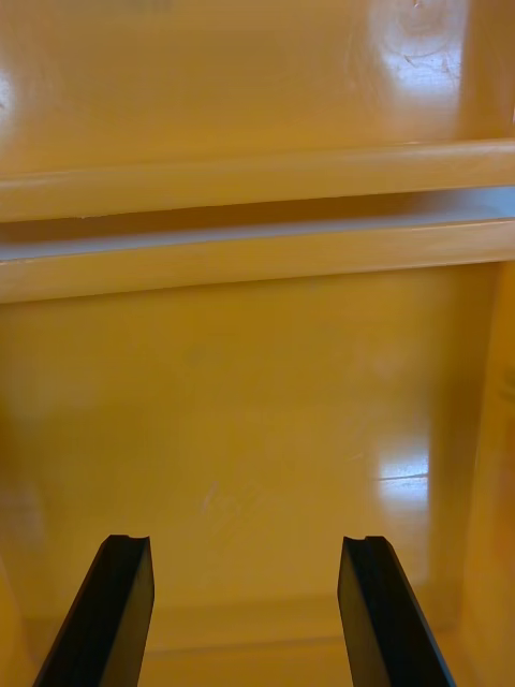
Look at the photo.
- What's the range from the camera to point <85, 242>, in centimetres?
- About 15.3 centimetres.
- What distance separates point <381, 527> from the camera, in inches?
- About 10.7 inches.
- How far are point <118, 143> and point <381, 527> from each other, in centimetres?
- My estimate is 26.7 centimetres.
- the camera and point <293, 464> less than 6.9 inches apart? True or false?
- false
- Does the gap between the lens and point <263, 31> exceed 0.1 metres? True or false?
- true
